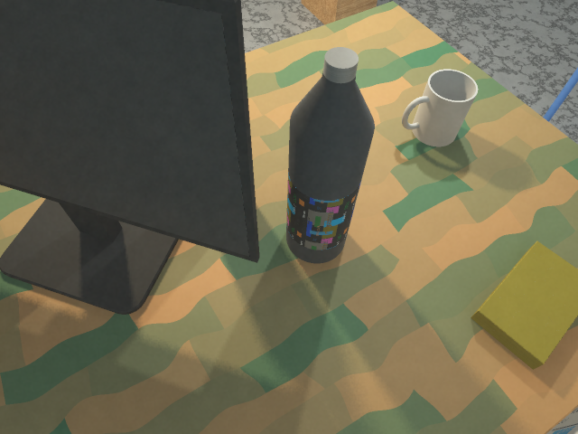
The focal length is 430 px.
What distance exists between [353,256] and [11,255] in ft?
1.580

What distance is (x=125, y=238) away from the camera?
622 mm

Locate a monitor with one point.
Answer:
(124, 140)

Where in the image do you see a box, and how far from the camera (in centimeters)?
[532,306], 56.0 centimeters

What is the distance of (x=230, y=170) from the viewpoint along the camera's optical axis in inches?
14.47

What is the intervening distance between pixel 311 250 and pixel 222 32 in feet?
1.225

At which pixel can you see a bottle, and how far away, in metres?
(327, 159), 0.429 metres

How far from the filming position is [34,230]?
0.626 meters

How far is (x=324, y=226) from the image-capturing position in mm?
533

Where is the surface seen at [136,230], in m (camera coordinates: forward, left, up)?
(0.629, 0.222, -0.019)

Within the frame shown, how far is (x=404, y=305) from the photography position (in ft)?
1.921

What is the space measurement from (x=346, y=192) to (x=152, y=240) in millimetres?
301

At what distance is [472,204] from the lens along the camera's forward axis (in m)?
0.680

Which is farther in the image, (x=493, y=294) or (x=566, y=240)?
(x=566, y=240)

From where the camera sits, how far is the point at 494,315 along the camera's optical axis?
552 mm

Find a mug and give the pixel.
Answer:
[440,111]

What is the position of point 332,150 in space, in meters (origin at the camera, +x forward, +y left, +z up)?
(0.421, -0.043, 0.065)

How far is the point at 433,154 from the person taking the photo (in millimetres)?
736

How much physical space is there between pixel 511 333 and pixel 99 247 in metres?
0.561

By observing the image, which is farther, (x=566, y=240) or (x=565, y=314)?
(x=566, y=240)

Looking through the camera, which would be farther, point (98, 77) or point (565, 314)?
point (565, 314)
